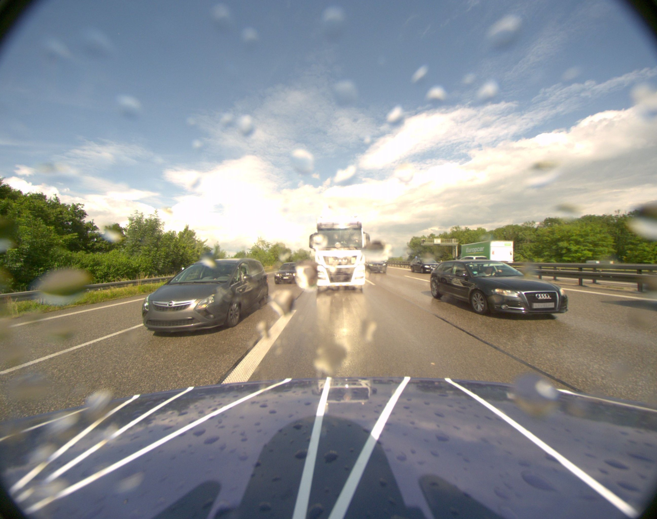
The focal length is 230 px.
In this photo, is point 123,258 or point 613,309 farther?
point 123,258

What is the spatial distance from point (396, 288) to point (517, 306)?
6.74 metres

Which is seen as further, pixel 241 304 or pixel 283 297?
pixel 283 297

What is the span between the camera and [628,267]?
10118 millimetres

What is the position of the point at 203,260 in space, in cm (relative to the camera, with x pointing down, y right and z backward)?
(-18, -1404, -2570)

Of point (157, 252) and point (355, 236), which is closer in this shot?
point (355, 236)

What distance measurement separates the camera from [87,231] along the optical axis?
21840 mm

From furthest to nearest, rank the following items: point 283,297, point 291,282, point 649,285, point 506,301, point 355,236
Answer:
point 291,282
point 355,236
point 283,297
point 649,285
point 506,301

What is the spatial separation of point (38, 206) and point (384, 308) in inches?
920

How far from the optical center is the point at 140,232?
1768cm

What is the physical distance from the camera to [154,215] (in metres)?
19.4

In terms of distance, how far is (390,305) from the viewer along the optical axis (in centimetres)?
798

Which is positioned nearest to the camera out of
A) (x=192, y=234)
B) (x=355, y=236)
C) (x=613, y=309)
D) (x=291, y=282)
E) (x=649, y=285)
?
(x=649, y=285)

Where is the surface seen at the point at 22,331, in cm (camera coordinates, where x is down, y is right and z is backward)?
(186, -822, -617)

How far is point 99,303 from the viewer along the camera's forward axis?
10.1 m

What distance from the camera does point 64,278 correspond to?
458 inches

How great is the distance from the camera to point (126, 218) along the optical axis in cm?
1750

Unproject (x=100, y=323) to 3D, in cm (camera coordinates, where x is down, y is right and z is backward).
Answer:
(181, -673, -678)

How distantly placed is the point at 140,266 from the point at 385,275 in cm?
1902

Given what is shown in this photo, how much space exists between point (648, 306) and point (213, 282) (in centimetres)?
1287

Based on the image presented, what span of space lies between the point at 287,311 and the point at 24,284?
43.4 ft

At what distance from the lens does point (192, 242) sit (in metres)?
27.3

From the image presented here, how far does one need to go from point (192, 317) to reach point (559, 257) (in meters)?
60.1
